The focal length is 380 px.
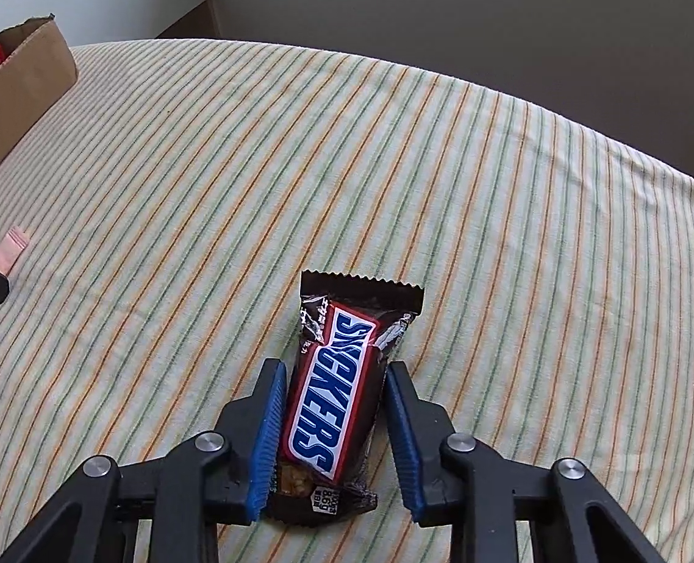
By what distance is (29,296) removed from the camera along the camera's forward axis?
13.6cm

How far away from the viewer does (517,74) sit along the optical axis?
0.526 m

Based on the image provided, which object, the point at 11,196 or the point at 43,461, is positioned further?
the point at 11,196

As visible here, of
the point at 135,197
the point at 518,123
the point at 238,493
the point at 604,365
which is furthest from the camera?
the point at 518,123

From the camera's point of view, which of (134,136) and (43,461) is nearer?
(43,461)

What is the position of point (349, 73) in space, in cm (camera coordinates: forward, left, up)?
(19.5, -0.2, 12.1)

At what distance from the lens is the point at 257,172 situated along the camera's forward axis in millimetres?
164

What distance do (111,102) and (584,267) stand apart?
0.947ft

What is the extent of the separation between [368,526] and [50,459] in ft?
0.415

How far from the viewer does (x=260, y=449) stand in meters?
0.079

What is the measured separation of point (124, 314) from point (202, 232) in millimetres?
49

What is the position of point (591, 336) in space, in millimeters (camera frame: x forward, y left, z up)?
(131, -102, -23)

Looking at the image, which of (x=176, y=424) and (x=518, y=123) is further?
(x=518, y=123)

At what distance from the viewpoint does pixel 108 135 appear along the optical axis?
18.0cm

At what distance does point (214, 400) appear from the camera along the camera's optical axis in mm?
122

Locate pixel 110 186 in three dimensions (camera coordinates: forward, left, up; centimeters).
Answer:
(16.3, 12.3, 4.9)

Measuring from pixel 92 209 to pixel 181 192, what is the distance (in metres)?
0.053

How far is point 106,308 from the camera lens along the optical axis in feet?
0.444

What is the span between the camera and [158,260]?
0.145 m

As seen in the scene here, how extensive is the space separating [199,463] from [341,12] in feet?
2.284

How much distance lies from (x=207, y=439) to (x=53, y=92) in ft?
0.962

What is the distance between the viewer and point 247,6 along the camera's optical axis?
569 millimetres

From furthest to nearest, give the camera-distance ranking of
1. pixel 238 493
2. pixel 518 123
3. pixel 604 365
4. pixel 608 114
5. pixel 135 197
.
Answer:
pixel 608 114 > pixel 518 123 > pixel 135 197 > pixel 604 365 > pixel 238 493
